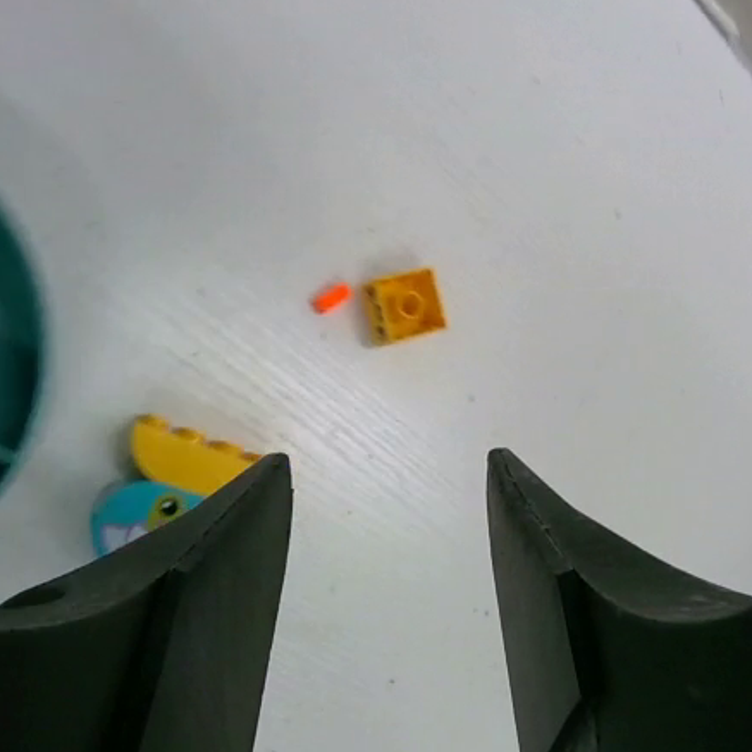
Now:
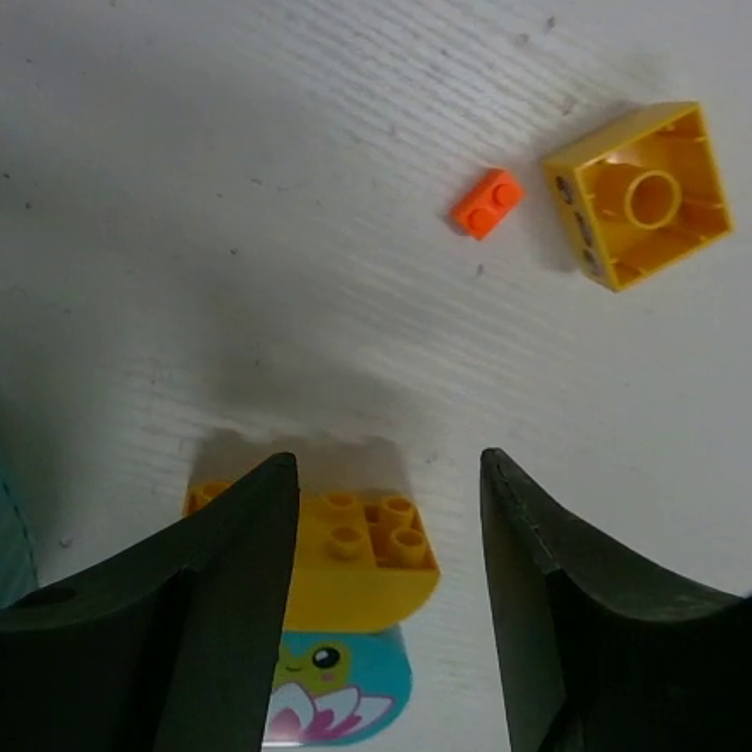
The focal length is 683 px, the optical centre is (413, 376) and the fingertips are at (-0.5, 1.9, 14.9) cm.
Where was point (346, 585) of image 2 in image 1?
[201, 456]
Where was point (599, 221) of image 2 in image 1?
[387, 310]
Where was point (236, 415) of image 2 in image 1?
[176, 380]
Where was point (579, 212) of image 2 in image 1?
[378, 304]
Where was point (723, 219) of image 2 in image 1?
[442, 321]
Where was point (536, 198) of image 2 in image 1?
[355, 298]
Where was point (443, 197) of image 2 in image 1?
[309, 290]
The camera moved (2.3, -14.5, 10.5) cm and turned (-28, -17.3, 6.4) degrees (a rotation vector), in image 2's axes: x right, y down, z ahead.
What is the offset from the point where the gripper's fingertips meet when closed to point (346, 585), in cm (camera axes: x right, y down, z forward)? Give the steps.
In image 1: (201, 456)
Lens distortion: small
Corrected for the turn = (201, 456) rotated by (28, 17.3, -6.4) degrees = (402, 124)
Parallax in y = 124 - 585 = -461 px
Pixels from centre = 124 - 376 = -252 px
Depth = (focal length * move down - pixels from centre * move ahead) / parallax = (683 * (-14.5) - (-252) * 10.5) / (-461) = (-9903.5 - (-2646)) / (-461) = -7257.5 / (-461) = 15.7 cm
Right of the camera = (x - centre x) * depth / focal length = (346 - 413) * 15.7 / 683 = -1.5 cm
Down from the camera = (y - centre y) * depth / focal length = (585 - 376) * 15.7 / 683 = 4.8 cm
Offset = (right, down, depth) - fingertips = (-1.5, 4.8, 15.7) - (-0.5, 1.9, 14.9) = (-1.0, 2.9, 0.8) cm
Between the fingers? no
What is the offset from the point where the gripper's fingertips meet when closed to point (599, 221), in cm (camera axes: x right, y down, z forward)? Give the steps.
In image 1: (387, 310)
Lens distortion: small
Corrected for the turn = (387, 310) rotated by (28, 17.3, -6.4) degrees = (586, -98)
Parallax in y = -98 - 221 = -319 px
Pixels from centre = -98 - 376 = -474 px
Depth = (focal length * move down - pixels from centre * move ahead) / parallax = (683 * (-14.5) - (-474) * 10.5) / (-319) = (-9903.5 - (-4977)) / (-319) = -4926.5 / (-319) = 15.4 cm
Right of the camera = (x - centre x) * depth / focal length = (599 - 413) * 15.4 / 683 = 4.2 cm
Down from the camera = (y - centre y) * depth / focal length = (221 - 376) * 15.4 / 683 = -3.5 cm
Offset = (right, down, depth) - fingertips = (4.2, -3.5, 15.4) - (-0.5, 1.9, 14.9) = (4.7, -5.4, 0.5) cm
Between the fingers? no
